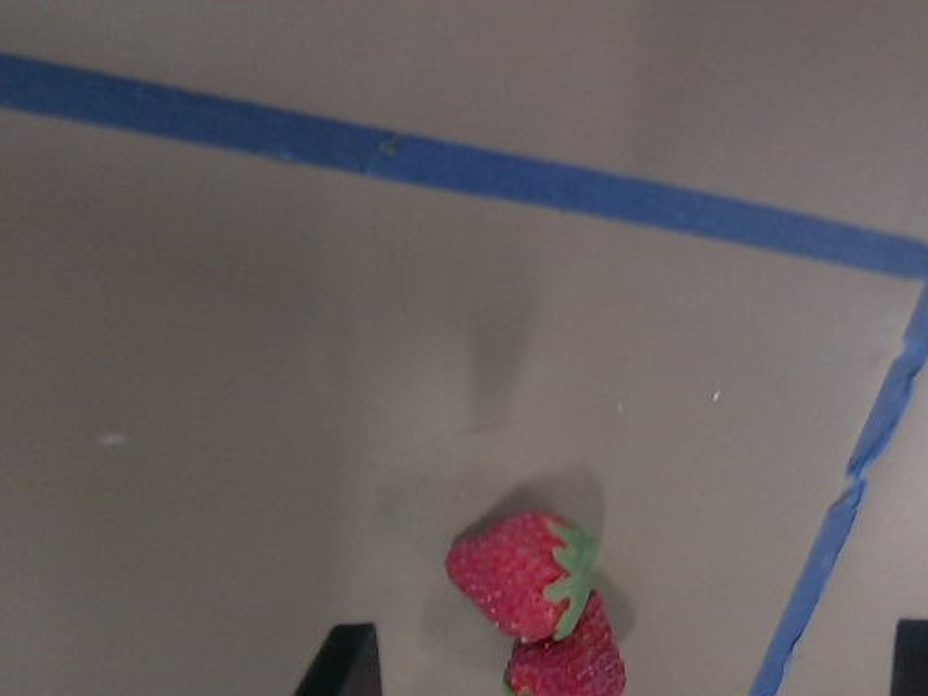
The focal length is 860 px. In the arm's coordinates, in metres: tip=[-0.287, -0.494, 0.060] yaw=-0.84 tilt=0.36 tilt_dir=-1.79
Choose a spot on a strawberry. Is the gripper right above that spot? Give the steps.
Strawberry: at (523, 567)
Spot straight below the gripper: (564, 466)
Gap right in the image ≈ -0.014 m
Gap up in the image ≈ -0.011 m
Image right, in the arm's axes = (cos(yaw), sin(yaw)) = (cos(-0.84), sin(-0.84)) = (0.667, -0.745)
Image up, in the arm's axes = (-sin(yaw), cos(yaw)) = (0.745, 0.667)
Move = gap right · image right + gap up · image up = -0.014 · (0.667, -0.745) + (-0.011) · (0.745, 0.667) = (-0.018, 0.003) m
New position = tip + move = (-0.287, -0.494) + (-0.018, 0.003) = (-0.305, -0.491) m
Distance to move = √((-0.018)² + 0.003²) = 0.018 m
Lined up (within 0.02 m)? 0.018 < 0.02, so yes
